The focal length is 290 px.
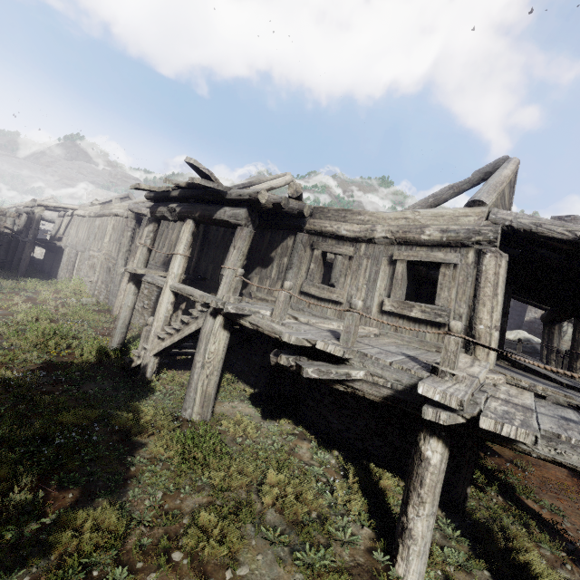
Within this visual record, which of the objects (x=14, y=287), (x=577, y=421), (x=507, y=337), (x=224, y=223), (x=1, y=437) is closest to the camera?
(x=577, y=421)

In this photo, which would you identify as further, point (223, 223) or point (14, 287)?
point (14, 287)

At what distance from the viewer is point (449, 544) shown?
4441 millimetres

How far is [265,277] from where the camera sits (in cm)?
908

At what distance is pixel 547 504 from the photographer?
576cm

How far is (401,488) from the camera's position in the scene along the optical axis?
5.34 metres

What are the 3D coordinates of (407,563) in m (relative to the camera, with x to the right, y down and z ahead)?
(1.50, 3.48, 3.70)

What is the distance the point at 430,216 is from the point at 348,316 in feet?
11.3

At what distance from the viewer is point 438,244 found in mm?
6242

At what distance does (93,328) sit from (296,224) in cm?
961

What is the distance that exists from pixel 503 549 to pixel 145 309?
532 inches

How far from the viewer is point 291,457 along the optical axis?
5.64m

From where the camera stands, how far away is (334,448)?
20.6 ft

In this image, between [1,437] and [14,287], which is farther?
[14,287]

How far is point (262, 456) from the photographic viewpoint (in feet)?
18.9

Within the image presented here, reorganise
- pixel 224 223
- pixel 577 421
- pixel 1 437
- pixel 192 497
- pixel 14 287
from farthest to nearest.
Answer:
pixel 14 287 → pixel 224 223 → pixel 1 437 → pixel 192 497 → pixel 577 421

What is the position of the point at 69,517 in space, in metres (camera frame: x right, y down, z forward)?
(-2.76, 2.84, 3.63)

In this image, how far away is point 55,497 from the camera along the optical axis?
401cm

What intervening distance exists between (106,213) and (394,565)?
2088 cm

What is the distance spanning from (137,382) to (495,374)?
829 cm

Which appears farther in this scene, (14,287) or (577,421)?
(14,287)

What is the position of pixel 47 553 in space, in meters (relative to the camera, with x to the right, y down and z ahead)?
(-2.74, 2.98, 3.28)

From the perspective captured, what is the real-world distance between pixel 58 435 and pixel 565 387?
9854mm
